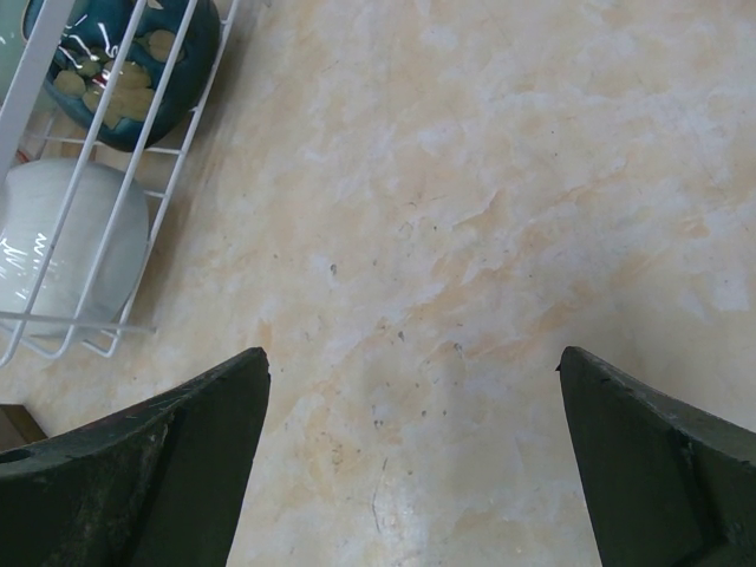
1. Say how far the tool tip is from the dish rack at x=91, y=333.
Around 24.2 cm
